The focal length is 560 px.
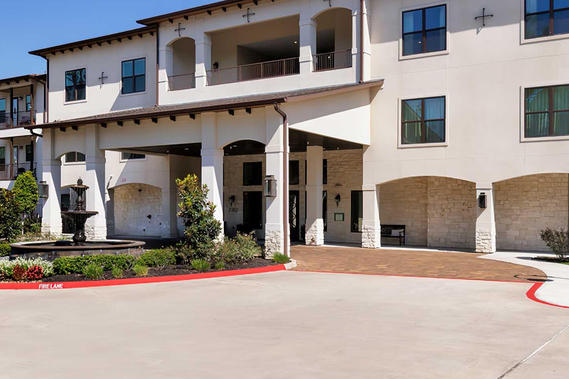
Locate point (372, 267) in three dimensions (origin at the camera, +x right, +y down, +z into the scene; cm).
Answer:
(289, 256, 1825)

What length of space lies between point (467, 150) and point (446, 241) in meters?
4.62

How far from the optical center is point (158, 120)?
24.1m

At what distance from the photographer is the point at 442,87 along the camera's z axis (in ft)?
77.6

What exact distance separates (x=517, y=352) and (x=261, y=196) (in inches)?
940

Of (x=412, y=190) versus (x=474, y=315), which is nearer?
(x=474, y=315)

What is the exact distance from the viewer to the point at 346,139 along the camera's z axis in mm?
23107

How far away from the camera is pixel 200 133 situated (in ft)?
75.0

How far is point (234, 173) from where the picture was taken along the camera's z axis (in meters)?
32.3

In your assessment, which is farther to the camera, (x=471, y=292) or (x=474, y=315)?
(x=471, y=292)

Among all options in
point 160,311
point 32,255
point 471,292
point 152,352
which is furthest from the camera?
point 32,255

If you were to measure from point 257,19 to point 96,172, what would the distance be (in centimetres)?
1038

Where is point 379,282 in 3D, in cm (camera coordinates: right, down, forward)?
(256, 252, 1501)

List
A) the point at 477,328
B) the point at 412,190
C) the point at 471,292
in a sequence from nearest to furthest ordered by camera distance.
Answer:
the point at 477,328, the point at 471,292, the point at 412,190

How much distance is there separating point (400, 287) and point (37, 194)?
20.9 metres

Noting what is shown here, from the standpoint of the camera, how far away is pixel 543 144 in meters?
21.8

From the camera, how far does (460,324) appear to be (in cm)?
978

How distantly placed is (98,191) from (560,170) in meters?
19.7

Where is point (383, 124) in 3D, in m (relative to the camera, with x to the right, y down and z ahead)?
(4.35, -2.83, 24.83)

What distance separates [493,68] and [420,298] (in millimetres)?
13762

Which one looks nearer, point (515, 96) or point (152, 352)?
point (152, 352)

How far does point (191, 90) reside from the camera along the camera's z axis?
93.7 ft

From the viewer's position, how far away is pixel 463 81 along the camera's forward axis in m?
23.3
